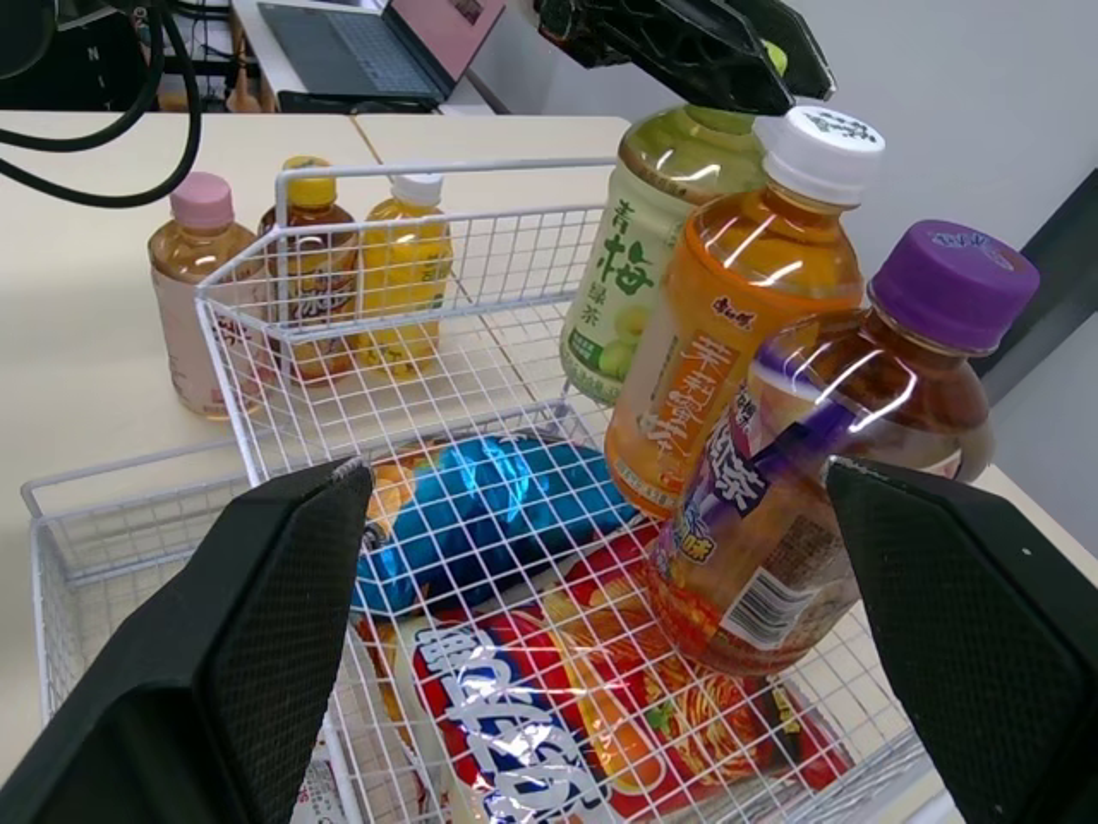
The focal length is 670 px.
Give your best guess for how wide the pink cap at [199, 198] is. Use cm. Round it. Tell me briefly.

The pink cap at [199, 198] is approximately 3 cm in width.

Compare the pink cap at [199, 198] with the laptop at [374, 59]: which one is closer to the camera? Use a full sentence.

For the pink cap at [199, 198] versus the laptop at [374, 59], closer to the camera is the pink cap.

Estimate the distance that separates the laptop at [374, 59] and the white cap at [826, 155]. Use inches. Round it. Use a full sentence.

As the crow flies, the laptop at [374, 59] to the white cap at [826, 155] is 49 in.

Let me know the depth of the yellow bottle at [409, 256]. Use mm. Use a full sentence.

The distance from the camera to the yellow bottle at [409, 256] is 433 mm.

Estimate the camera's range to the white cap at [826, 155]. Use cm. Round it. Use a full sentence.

The z-distance from the camera to the white cap at [826, 155] is 19 cm.

